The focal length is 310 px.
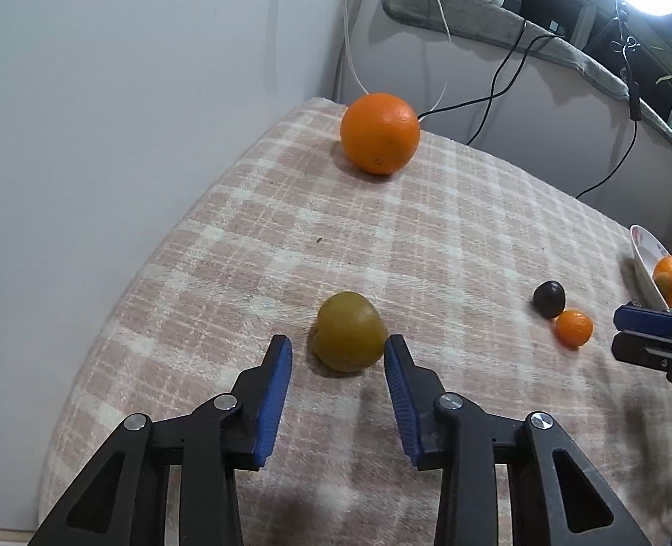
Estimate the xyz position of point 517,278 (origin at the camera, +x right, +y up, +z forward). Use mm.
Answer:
(128, -4, 192)

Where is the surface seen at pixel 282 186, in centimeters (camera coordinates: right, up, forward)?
(-3.8, 6.1, 20.9)

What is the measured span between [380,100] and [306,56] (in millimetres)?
143

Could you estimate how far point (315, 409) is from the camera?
0.390 feet

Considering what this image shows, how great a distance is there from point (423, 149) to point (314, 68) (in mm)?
176

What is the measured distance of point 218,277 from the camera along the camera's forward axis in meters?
0.152

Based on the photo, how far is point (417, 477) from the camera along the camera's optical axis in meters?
0.104

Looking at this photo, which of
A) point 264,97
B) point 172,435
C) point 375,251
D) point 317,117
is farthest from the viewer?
point 317,117

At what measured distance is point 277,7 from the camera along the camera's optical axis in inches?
6.79

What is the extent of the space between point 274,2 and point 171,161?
153 mm

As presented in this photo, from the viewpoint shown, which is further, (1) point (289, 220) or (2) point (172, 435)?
(1) point (289, 220)

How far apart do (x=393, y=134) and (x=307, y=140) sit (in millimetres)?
86

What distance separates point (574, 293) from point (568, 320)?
0.193 feet

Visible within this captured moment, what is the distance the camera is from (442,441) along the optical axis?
0.067 m

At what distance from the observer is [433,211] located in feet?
0.728

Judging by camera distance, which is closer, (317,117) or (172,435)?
(172,435)

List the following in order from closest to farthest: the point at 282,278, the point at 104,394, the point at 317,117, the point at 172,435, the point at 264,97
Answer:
1. the point at 172,435
2. the point at 104,394
3. the point at 282,278
4. the point at 264,97
5. the point at 317,117

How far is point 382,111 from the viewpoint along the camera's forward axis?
0.666 ft

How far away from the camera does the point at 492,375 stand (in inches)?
5.50

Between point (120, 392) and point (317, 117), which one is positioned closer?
point (120, 392)

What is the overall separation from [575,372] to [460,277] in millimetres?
103

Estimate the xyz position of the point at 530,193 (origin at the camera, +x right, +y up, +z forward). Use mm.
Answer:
(206, 82, 273)

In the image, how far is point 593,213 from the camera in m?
0.299
